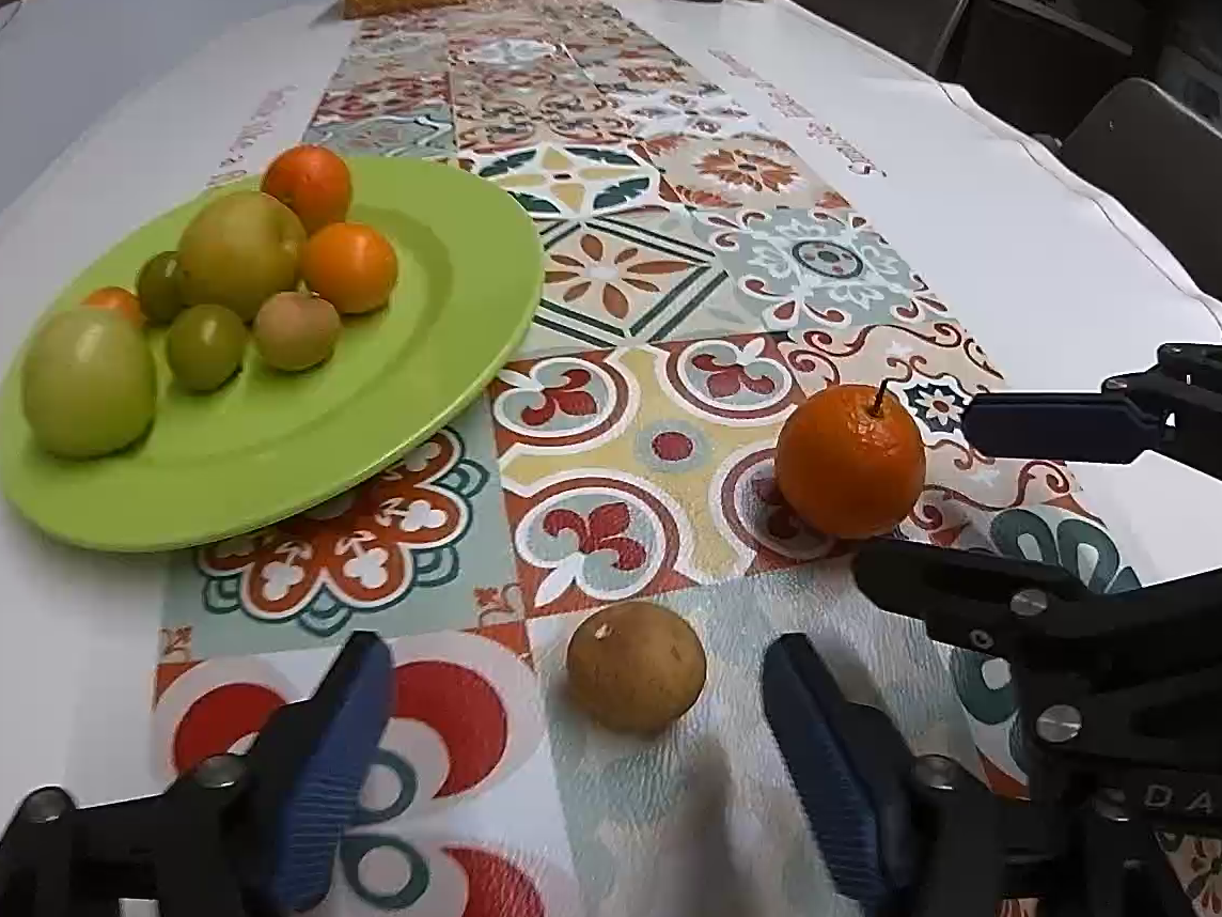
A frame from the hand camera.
Question: Suppose a half-photo thumbnail must include the part of the green plate at x=411, y=387. Which half, left or right, should it show?
Answer: Left

Question: Which side should I shove the loose orange at x=847, y=461 from, left or right, so it slides out of the frame across the more distant side edge?
Answer: Right

Question: If this photo were rotated 180 degrees, which would then sit nearer the bottom edge, the loose orange at x=847, y=461 or the loose brown fruit at x=636, y=665?
Answer: The loose orange

Question: Where should a text box go to avoid covering the green plate at x=411, y=387, right or left?
Answer: Right

Question: If the loose orange at x=847, y=461 is handed over to where the loose brown fruit at x=636, y=665 sits, which way does it travel in the image, left or right?
Answer: Left

